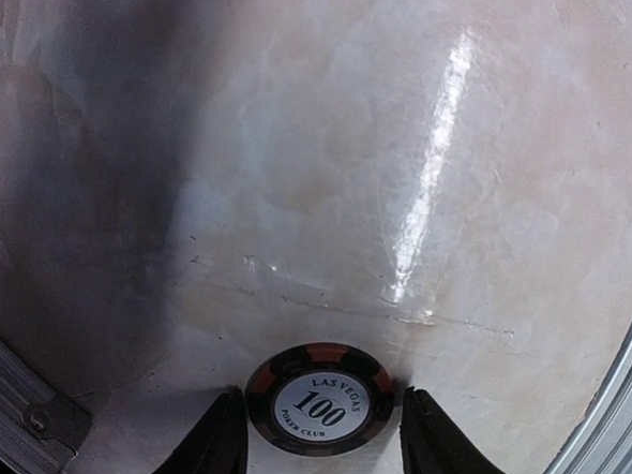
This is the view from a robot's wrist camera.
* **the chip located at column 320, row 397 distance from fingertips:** 0.5 centimeters
